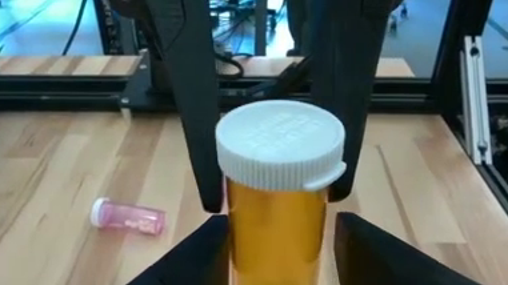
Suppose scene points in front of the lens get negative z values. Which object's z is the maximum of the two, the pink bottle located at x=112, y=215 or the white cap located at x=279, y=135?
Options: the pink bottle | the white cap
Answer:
the white cap
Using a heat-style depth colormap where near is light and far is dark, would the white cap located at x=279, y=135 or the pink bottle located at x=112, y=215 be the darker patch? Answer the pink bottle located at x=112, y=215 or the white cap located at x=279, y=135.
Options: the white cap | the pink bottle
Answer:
the pink bottle
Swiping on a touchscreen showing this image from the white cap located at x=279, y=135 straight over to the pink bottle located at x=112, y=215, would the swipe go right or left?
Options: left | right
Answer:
left
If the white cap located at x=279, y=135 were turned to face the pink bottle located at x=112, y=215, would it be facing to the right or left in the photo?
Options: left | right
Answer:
left
